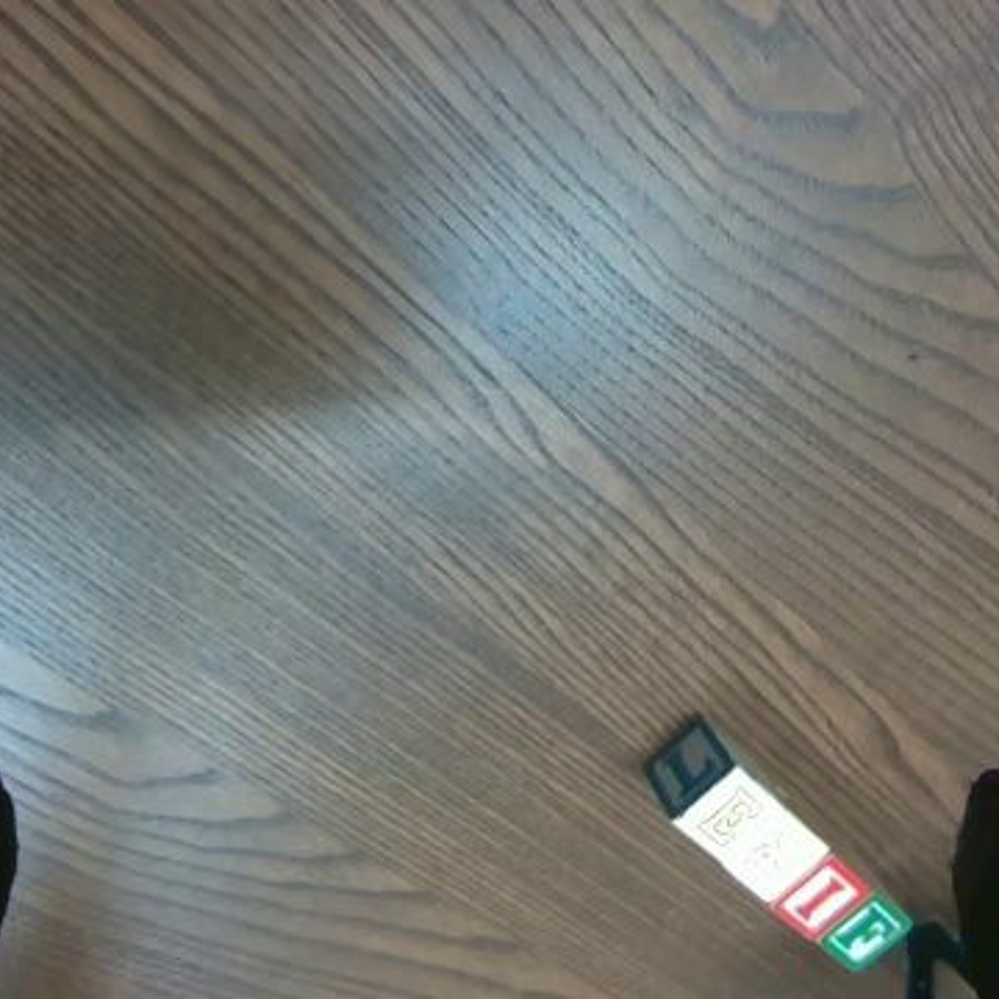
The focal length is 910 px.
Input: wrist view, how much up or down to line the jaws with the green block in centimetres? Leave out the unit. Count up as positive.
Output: -22.1
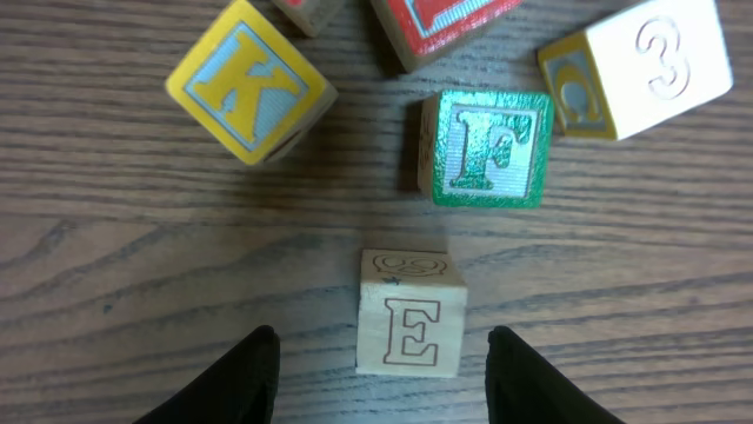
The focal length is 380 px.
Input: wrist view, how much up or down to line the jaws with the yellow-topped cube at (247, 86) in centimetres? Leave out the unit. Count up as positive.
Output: +5.9
